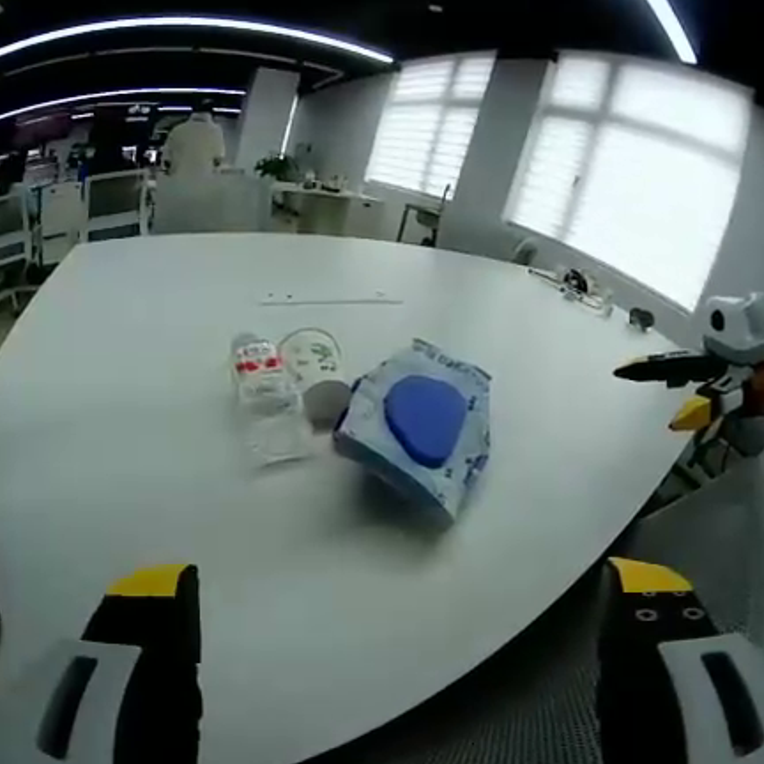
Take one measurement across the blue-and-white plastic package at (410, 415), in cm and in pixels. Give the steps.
Real size ≈ 13.7 cm
Edge pixels: (356, 387), (486, 456)
Apparent size = √((486 - 356)² + (456 - 387)²) = 147 px
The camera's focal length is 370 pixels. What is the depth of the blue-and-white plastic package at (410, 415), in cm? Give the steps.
Depth = focal length × real size / apparent size = 370 × 13.7 / 147 = 34.5 cm
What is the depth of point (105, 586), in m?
0.17
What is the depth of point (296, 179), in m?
3.17
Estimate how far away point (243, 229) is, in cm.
116.0
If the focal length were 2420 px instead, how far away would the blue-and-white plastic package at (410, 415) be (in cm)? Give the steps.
Depth = focal length × real size / apparent size = 2420 × 13.7 / 147 = 225.5 cm
